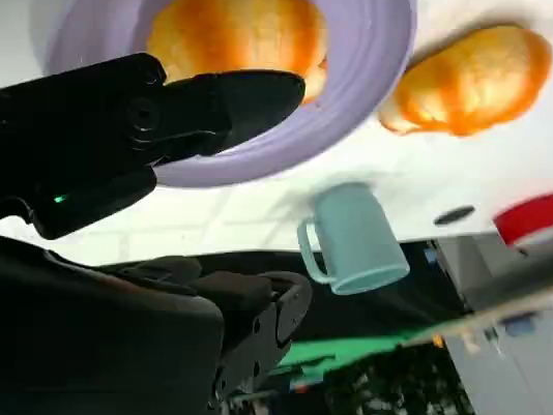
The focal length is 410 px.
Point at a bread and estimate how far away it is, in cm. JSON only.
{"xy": [233, 22], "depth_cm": 16.8}
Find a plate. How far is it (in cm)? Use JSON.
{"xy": [367, 1], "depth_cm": 20.5}
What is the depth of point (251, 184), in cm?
37.3
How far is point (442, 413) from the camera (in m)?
3.512
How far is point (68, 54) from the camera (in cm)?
18.7
